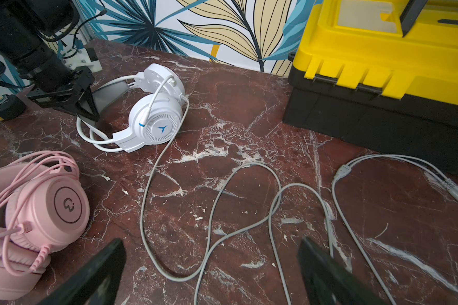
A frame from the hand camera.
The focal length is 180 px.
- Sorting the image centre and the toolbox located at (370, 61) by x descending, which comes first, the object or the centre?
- the object
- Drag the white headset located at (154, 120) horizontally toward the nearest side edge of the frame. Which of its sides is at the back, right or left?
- right
